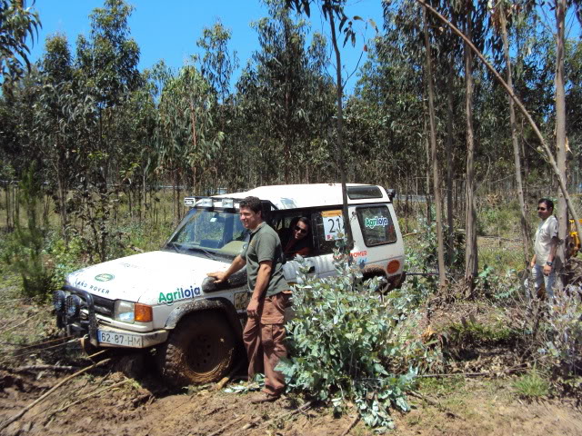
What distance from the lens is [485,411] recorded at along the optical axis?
382cm

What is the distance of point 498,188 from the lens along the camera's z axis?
20016 millimetres

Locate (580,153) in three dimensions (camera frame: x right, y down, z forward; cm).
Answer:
(991, -219, 1664)

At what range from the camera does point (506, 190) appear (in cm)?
1969

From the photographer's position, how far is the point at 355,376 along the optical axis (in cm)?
414

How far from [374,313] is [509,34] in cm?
614

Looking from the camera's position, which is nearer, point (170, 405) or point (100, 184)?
point (170, 405)

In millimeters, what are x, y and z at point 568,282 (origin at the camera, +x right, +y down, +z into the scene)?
(2808, 657, 4914)

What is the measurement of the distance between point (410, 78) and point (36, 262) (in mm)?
10017

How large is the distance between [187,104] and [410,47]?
4.61 metres

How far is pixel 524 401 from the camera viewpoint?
3957mm

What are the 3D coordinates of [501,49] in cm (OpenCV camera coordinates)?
(296, -237, 684)

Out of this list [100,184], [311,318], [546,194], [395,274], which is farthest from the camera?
[546,194]

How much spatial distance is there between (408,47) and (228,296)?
23.8ft

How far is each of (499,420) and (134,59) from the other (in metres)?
12.0

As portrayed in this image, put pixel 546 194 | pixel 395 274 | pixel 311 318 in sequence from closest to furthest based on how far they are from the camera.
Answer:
pixel 311 318, pixel 395 274, pixel 546 194

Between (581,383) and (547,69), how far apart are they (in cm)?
1379

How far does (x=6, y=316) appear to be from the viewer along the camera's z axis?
6.20 metres

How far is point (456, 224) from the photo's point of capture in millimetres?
11172

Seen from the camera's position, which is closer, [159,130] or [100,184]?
[100,184]

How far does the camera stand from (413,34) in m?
9.08

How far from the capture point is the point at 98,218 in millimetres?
7965
